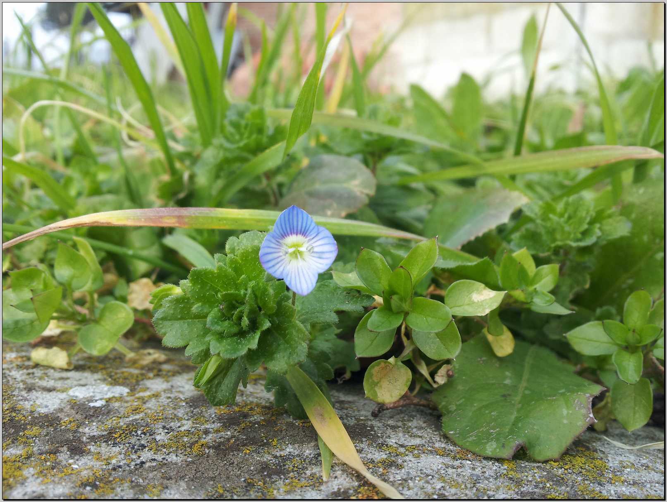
Question: I need to know which of the green grass blade located at x=377, y=130 and the plant stem located at x=403, y=403 is farther from the camera.
Answer: The green grass blade sits farther back.

Question: I need to know which of the large green leaf located at x=542, y=162 and the rosette of leaves located at x=252, y=325 is farther from the camera.
Answer: The large green leaf sits farther back.

Question: I need to know which of the point at x=441, y=215 and the blue flower located at x=297, y=250 is farther from the camera.
Answer: The point at x=441, y=215 sits farther back.

Question: I need to know which of the point at x=479, y=426 and the point at x=537, y=161 is farther from the camera.
Answer: The point at x=537, y=161 sits farther back.

Question: What distance separates the large green leaf located at x=542, y=162 from the blue flower located at x=297, y=250?
Answer: It's about 5.4 centimetres.

Question: So is the serrated leaf located at x=514, y=402 further from the camera than 4.6 centimetres, would you say? (yes/no)
Answer: yes

Question: what's the real distance the rosette of leaves located at x=252, y=325 to the green grass blade located at x=377, y=130
Answer: The distance is about 5.0 centimetres.

